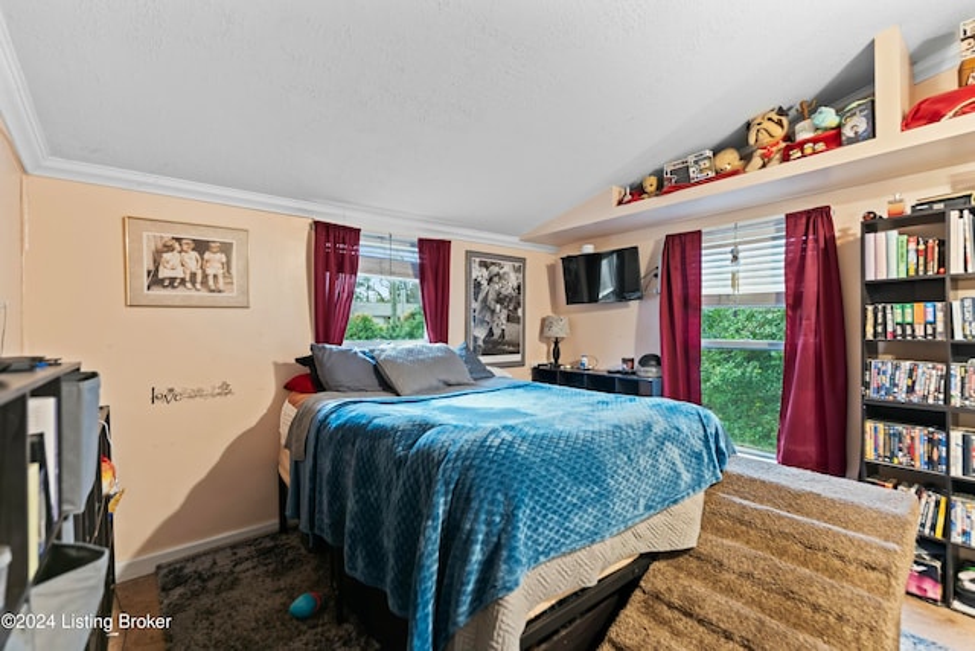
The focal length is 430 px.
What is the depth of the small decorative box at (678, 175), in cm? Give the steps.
Endpoints: (676, 160), (676, 187)
True size ~ 19.3 cm
Size in the image = 187 - 160 = 27 px
Depth = focal length * true size / size in the image = 430 * 19.3 / 27 = 307.4 cm
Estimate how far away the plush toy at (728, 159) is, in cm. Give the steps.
Endpoints: (713, 161), (743, 161)
True size ~ 20.0 cm
Size in the image = 743 - 713 = 30 px
Depth = focal length * true size / size in the image = 430 * 20.0 / 30 = 286.7 cm
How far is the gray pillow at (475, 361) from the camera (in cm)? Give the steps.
Endpoints: (458, 346), (486, 379)
True size ~ 33.1 cm
Size in the image = sqrt((486 - 458)**2 + (379 - 346)**2) = 43 px
Depth = focal length * true size / size in the image = 430 * 33.1 / 43 = 331.0 cm
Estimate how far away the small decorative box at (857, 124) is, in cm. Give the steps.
Endpoints: (856, 100), (856, 143)
True size ~ 23.1 cm
Size in the image = 143 - 100 = 43 px
Depth = focal length * true size / size in the image = 430 * 23.1 / 43 = 231.0 cm
